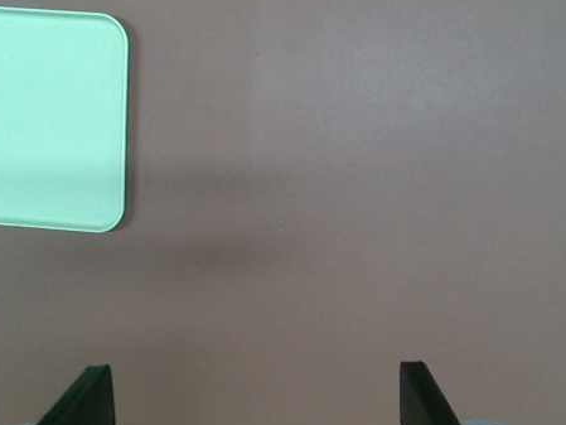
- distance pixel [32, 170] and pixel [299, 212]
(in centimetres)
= 33.9
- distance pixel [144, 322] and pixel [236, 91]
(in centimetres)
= 32.2
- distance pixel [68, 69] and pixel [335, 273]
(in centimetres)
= 41.3
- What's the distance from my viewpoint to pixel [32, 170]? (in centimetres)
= 61.1
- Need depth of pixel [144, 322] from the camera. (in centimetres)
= 64.7
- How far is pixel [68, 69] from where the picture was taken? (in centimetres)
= 58.6
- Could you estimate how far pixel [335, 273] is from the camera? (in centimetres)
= 62.0
